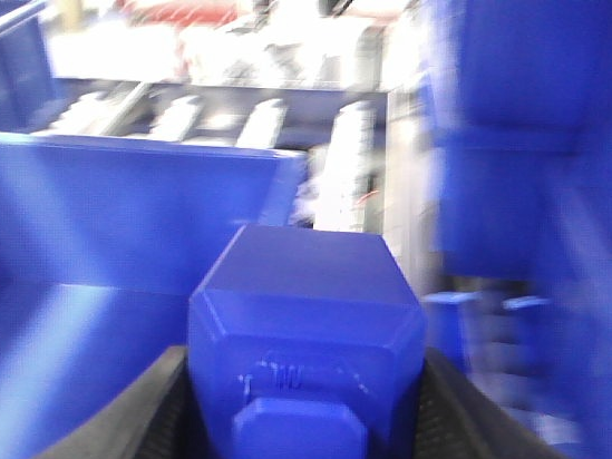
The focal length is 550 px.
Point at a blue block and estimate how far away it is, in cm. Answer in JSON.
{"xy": [306, 334], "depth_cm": 9.7}
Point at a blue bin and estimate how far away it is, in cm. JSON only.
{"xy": [3, 88], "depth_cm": 82.0}
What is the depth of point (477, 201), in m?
0.516
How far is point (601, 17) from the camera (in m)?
0.409
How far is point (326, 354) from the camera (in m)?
0.096
